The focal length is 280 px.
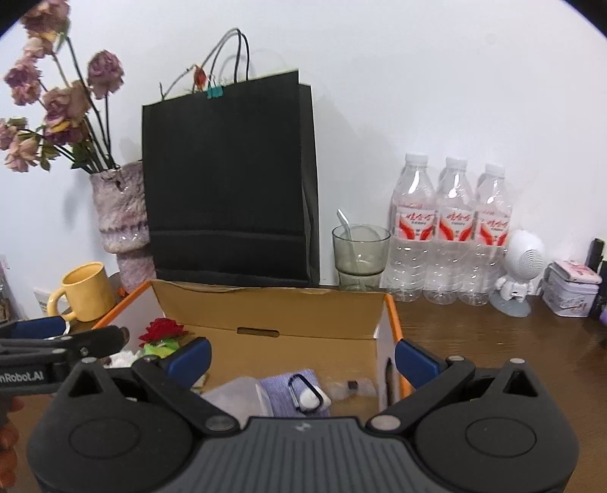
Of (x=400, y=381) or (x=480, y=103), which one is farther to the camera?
(x=480, y=103)

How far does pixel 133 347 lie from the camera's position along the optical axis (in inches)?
12.41

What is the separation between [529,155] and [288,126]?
1.268ft

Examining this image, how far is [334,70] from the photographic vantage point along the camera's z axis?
0.339m

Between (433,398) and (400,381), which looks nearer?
(433,398)

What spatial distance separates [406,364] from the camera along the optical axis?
117mm

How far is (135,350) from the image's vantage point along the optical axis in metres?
0.318

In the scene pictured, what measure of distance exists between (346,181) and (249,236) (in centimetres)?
17.5

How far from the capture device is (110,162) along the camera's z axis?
0.347 meters

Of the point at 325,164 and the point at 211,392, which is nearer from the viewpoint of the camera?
the point at 211,392

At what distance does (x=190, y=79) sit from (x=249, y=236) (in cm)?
31.2

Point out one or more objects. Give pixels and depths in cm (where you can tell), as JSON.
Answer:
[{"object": "lilac cloth", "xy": [280, 391], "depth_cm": 26.9}, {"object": "black carabiner", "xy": [307, 396], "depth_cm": 25.7}, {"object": "box", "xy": [265, 307], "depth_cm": 34.6}, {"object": "small clear bag", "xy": [348, 389]}]

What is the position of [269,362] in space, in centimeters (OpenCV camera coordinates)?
(-4.2, 10.5, 31.9)

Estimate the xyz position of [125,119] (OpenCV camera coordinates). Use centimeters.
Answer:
(-36.7, -31.5, 42.5)

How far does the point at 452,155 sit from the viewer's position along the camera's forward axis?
36.0 centimetres

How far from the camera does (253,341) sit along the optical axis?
1.160 feet

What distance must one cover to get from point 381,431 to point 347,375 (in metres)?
0.258

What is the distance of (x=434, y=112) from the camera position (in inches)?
13.25
